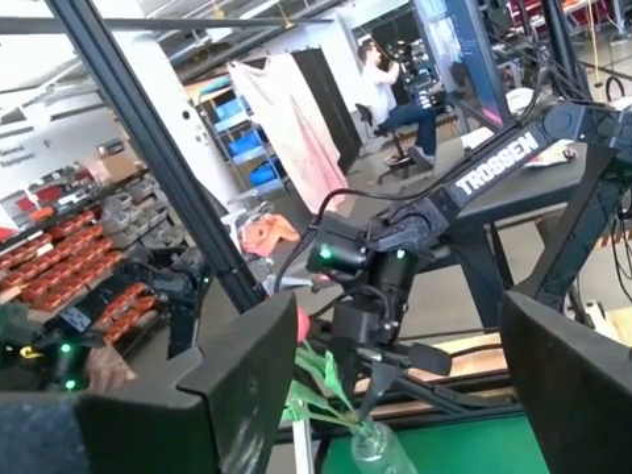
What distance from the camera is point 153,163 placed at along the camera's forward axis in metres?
0.536

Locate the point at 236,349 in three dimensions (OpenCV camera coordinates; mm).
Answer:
(-13, 19, 74)

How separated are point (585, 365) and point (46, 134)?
4935mm

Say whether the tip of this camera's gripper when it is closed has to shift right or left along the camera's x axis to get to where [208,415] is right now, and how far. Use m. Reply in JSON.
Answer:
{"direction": "left", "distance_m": 0.037}

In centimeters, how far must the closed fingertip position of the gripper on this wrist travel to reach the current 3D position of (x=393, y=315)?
36.7

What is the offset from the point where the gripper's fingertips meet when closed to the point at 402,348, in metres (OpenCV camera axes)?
(0.075, 0.105, 0.359)

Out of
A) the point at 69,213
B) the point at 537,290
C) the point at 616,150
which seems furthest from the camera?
the point at 69,213

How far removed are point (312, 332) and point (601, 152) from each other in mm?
376

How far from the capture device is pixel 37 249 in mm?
3133

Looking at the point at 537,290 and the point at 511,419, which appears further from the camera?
the point at 511,419

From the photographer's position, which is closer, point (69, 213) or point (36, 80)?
point (69, 213)

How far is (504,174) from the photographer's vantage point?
43.4 centimetres

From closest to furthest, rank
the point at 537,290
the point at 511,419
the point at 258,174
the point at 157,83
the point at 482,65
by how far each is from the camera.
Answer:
the point at 537,290 → the point at 511,419 → the point at 482,65 → the point at 157,83 → the point at 258,174

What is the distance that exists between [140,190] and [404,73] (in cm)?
280.5

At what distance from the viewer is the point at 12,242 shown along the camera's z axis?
303.6 centimetres

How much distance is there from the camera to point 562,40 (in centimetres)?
108.7

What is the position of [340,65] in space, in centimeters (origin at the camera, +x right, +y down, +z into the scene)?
(28.2, -190.8, 472.5)

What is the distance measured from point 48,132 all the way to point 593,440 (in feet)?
16.193

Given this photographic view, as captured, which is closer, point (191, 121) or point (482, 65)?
point (482, 65)

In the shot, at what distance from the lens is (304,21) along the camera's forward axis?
182.17 inches

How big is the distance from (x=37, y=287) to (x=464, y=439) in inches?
124.23

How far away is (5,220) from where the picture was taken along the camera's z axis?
3.530 m

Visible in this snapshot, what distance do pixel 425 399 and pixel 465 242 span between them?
1.403 feet

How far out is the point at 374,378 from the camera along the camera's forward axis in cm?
46.6

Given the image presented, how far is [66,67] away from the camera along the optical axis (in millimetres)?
4333

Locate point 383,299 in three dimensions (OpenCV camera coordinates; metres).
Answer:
(0.075, 0.069, 0.462)

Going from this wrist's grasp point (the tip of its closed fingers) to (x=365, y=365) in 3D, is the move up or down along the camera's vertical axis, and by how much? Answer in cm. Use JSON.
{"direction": "down", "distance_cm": 12.6}
